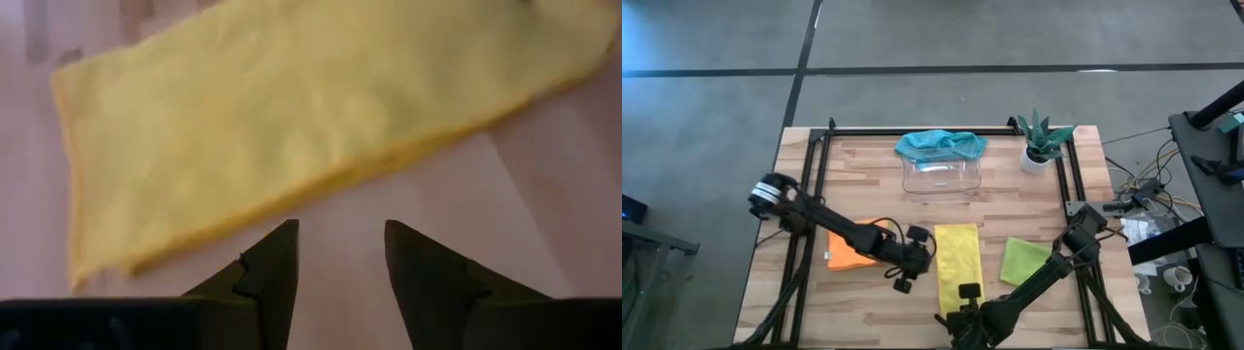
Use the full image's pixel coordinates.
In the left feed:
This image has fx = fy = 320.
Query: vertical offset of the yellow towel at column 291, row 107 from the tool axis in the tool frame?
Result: I'd say 3.1 centimetres up.
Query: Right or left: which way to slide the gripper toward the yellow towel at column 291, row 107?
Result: Left, that's it.
